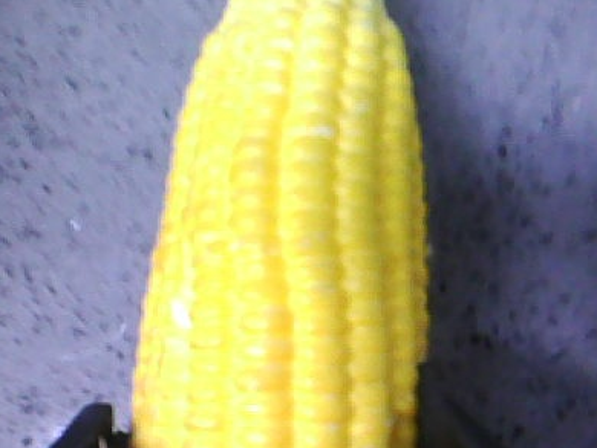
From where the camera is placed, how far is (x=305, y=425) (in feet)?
0.302

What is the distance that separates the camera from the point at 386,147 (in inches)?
4.60

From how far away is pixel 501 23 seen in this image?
162mm

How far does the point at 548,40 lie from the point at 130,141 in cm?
9.3

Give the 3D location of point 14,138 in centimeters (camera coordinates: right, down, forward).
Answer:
(-6.9, -2.1, 18.0)

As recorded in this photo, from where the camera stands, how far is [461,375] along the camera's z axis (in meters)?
0.150

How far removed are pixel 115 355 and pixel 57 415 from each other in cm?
1.9

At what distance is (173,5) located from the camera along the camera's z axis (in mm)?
179

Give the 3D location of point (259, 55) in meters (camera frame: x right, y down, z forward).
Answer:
(-0.006, -0.026, 0.120)

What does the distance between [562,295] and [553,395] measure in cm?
1.9

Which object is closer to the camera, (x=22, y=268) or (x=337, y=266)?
(x=337, y=266)

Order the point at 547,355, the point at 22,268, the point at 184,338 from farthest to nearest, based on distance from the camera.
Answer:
1. the point at 22,268
2. the point at 547,355
3. the point at 184,338

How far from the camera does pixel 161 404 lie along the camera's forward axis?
9.9cm

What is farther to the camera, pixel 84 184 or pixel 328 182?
pixel 84 184

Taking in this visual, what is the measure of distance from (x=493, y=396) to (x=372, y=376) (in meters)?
0.057

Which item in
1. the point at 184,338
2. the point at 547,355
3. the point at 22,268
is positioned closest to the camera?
the point at 184,338

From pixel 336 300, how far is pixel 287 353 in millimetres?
10

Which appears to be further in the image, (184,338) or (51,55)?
(51,55)

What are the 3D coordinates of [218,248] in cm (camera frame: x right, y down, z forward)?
(-1.1, 0.3, 10.4)

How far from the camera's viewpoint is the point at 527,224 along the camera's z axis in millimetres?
153

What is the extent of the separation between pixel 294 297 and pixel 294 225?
0.011 metres

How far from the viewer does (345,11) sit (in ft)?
0.407

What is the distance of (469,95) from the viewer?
0.160 metres
